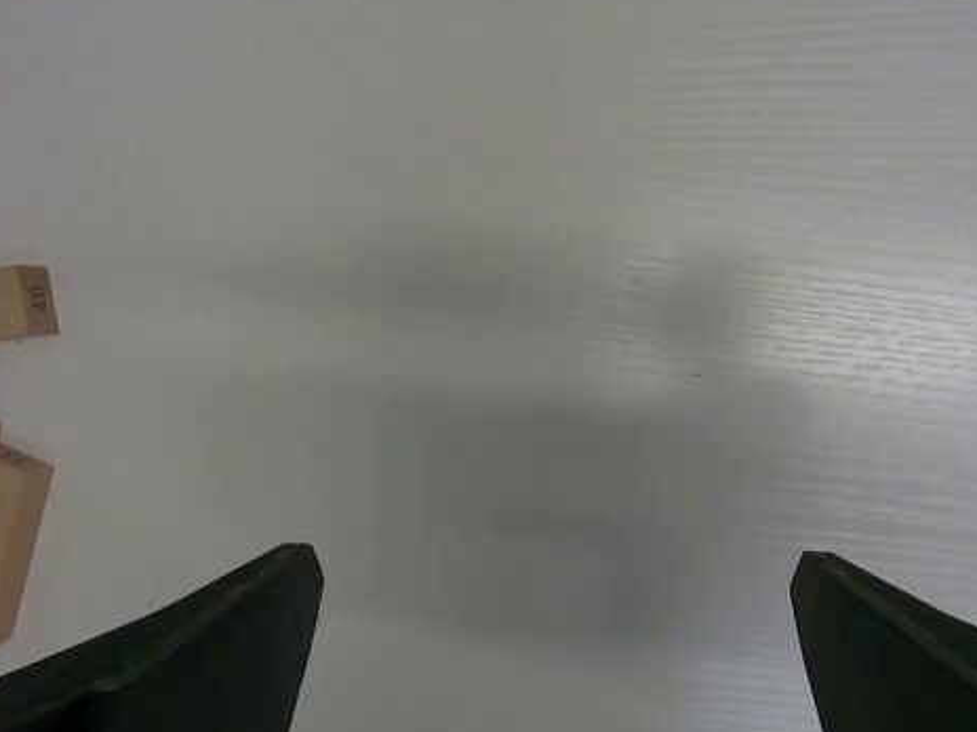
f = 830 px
1. Quick one: fingertip distance to the wood block @ 5,489? In centimeters, please.
25.1
